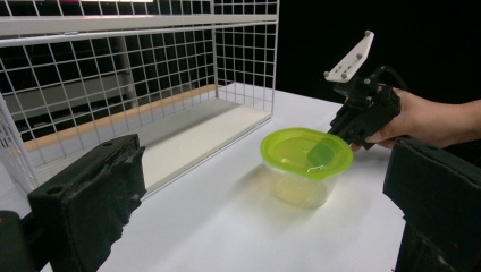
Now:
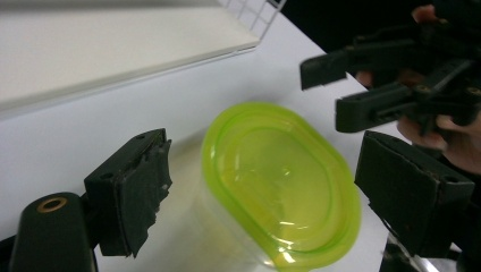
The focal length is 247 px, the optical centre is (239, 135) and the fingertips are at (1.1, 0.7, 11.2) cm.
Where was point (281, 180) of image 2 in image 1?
[303, 154]
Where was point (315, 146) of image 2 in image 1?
[317, 138]
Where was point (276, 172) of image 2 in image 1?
[298, 153]
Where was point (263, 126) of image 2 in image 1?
[287, 139]
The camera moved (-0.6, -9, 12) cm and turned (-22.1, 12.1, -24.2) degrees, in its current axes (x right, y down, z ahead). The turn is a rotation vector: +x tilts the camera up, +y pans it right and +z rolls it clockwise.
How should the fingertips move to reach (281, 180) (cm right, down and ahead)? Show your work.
Same point in image 1: (303, 154)
Lens distortion: small
With the camera's turn undone = (303, 154) rotated by (22.1, -12.1, 24.2) degrees = (258, 74)
Parallax in y = 74 − 180 = -106 px
Pixels from centre = 74 − 135 = -61 px
Depth = (focal length × move down − pixels from centre × move ahead) ÷ parallax = (247 × (-9) − (-61) × 12) ÷ (-106) = (-2223 − (-732)) ÷ (-106) = -1491 ÷ (-106) = 14.1 cm
Right of the camera = (x − centre x) × depth ÷ focal length = (281 − 239) × 14.1 ÷ 247 = 2.4 cm
Down from the camera = (y − centre y) × depth ÷ focal length = (180 − 135) × 14.1 ÷ 247 = 2.6 cm
From the fingertips = (right, down, depth) − fingertips = (2.4, 2.6, 14.1) − (1.1, 0.7, 11.2) = (1.3, 1.9, 2.9) cm
Is that point where the fingertips would close? no
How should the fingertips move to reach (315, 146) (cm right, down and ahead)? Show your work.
Same point in image 1: (317, 138)
Lens distortion: small
With the camera's turn undone = (317, 138) rotated by (22.1, -12.1, 24.2) degrees = (278, 65)
Parallax in y = 65 − 146 = -81 px
Pixels from centre = 65 − 135 = -70 px
Depth = (focal length × move down − pixels from centre × move ahead) ÷ parallax = (247 × (-9) − (-70) × 12) ÷ (-81) = (-2223 − (-840)) ÷ (-81) = -1383 ÷ (-81) = 17.1 cm
Right of the camera = (x − centre x) × depth ÷ focal length = (315 − 239) × 17.1 ÷ 247 = 5.3 cm
Down from the camera = (y − centre y) × depth ÷ focal length = (146 − 135) × 17.1 ÷ 247 = 0.8 cm
From the fingertips = (right, down, depth) − fingertips = (5.3, 0.8, 17.1) − (1.1, 0.7, 11.2) = (4.2, 0.1, 5.9) cm
Is that point where the fingertips would close? no
